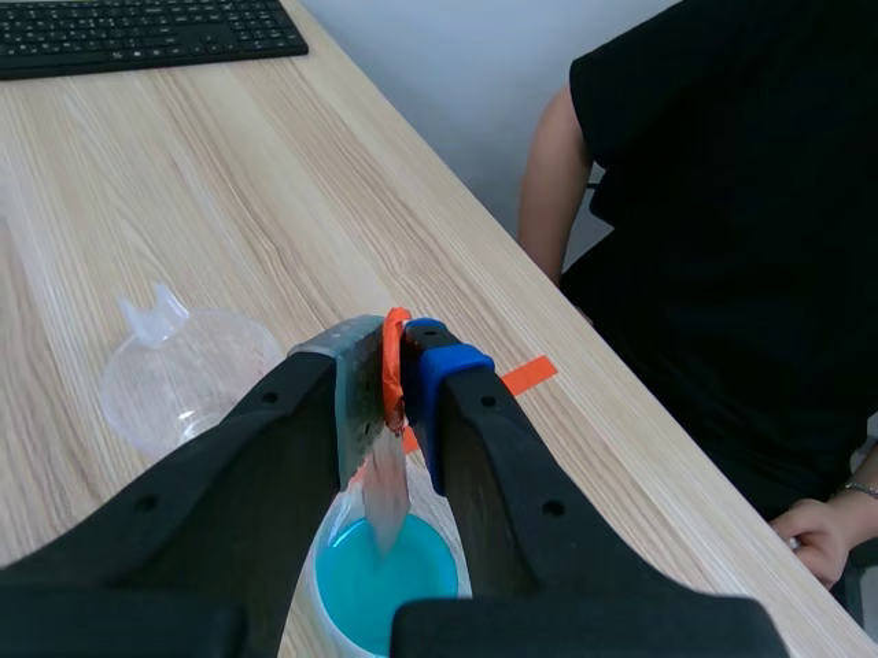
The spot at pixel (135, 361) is 8 centimetres above the work surface.
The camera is 36 centimetres above the work surface.
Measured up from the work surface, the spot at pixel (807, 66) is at 19 centimetres.
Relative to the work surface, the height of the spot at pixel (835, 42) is 22 centimetres.
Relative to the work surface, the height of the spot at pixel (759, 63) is 18 centimetres.
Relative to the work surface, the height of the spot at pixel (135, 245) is 0 centimetres.
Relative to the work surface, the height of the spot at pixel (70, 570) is 30 centimetres.
